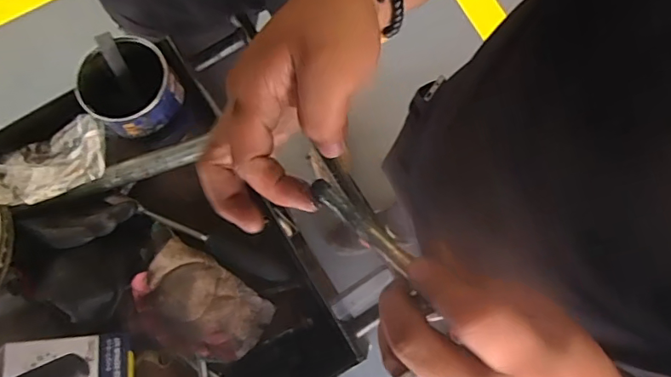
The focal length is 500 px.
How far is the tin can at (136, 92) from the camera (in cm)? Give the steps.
Edges: (74, 90), (184, 90)
Physical size ≈ 12.5 cm
Apparent size = 184 − 74 = 110 px
Depth = focal length × physical size ÷ apparent size = 500 × 12.5 ÷ 110 = 56.8 cm
